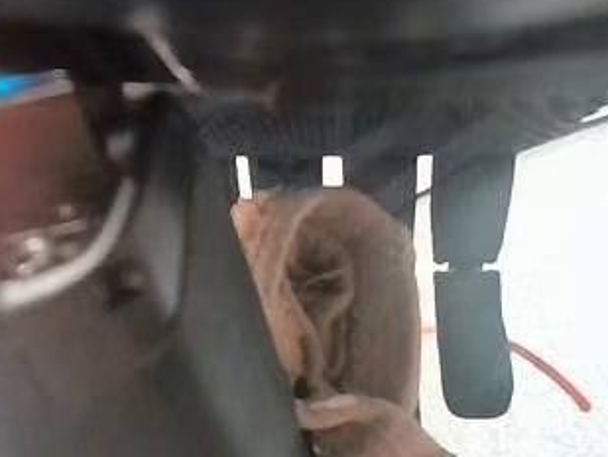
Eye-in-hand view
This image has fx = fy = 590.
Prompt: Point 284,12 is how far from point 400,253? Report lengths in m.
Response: approx 0.056 m

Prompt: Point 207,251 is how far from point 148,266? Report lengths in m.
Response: approx 0.008 m

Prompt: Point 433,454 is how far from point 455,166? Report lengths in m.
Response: approx 0.049 m

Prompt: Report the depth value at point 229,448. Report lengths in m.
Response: Somewhere near 0.068 m.

